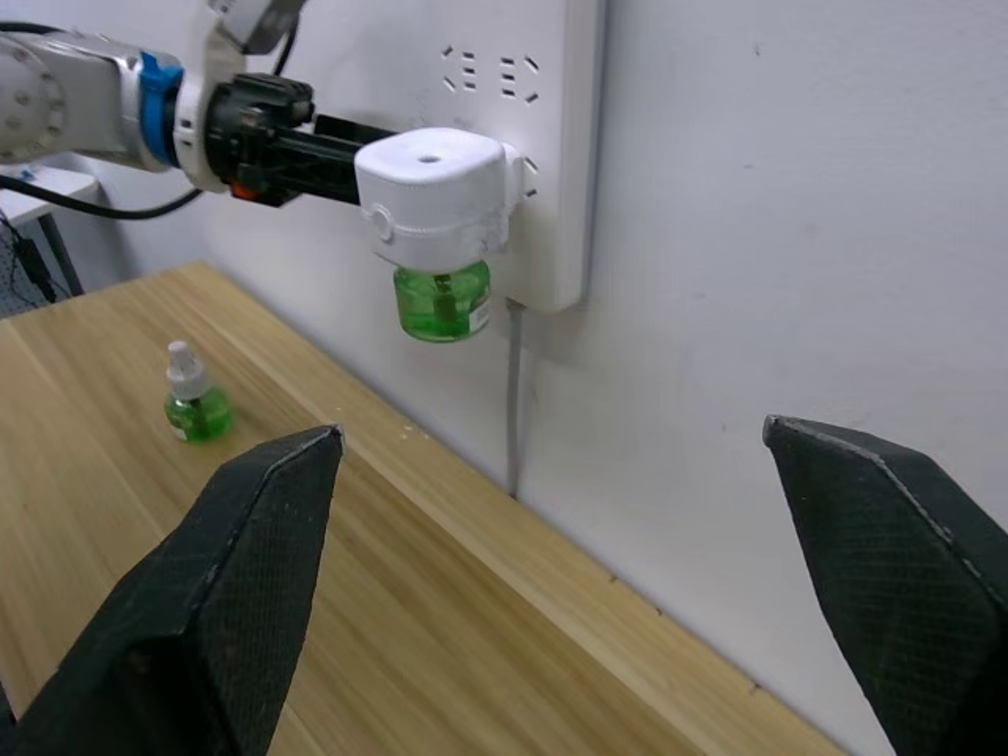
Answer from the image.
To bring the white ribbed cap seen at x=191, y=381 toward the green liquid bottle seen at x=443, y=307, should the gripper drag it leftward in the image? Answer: no
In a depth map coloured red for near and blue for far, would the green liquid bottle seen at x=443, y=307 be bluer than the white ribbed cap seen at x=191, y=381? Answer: no
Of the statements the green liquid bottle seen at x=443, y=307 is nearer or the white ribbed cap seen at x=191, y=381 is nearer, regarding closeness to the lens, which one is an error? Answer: the white ribbed cap is nearer
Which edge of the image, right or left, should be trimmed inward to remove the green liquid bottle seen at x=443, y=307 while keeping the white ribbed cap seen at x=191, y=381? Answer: right
